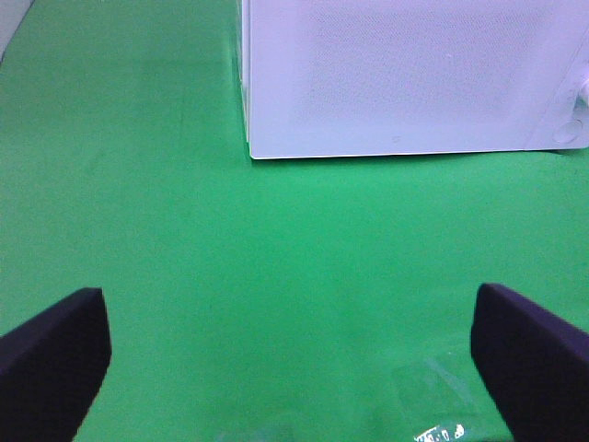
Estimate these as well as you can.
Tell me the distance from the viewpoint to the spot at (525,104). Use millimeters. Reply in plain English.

The spot at (525,104) appears at a camera distance of 539 millimeters.

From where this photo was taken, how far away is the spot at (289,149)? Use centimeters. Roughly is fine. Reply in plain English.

The spot at (289,149) appears at a camera distance of 53 centimeters.

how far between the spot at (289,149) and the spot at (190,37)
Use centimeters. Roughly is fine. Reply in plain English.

Measured point to point, the spot at (289,149) and the spot at (190,37) are 36 centimeters apart.

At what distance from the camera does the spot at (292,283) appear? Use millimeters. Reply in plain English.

Measured from the camera, the spot at (292,283) is 444 millimeters away.

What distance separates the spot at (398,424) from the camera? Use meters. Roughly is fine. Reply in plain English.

The distance between the lens and the spot at (398,424) is 0.36 meters.

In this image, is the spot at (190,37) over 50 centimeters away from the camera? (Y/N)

Y

